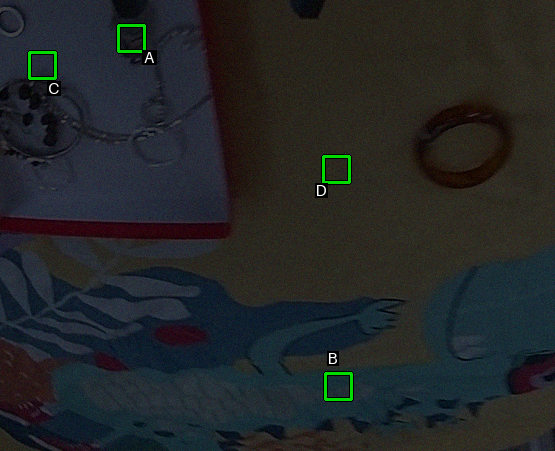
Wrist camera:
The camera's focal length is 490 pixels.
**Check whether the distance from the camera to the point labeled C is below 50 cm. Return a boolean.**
true

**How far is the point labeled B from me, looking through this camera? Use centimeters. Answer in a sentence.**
Seen from the camera, the point labeled B lies at a depth of 66.2 cm.

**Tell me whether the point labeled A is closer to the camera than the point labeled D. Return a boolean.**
true

